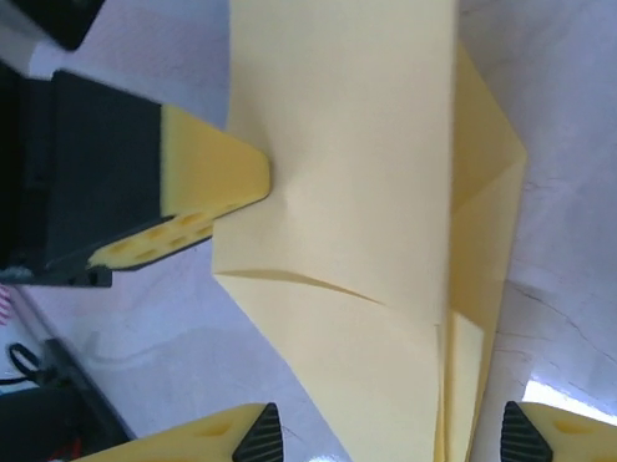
Straight-line range from the fingertips to the paper seen at (368, 267): 6.7 cm.
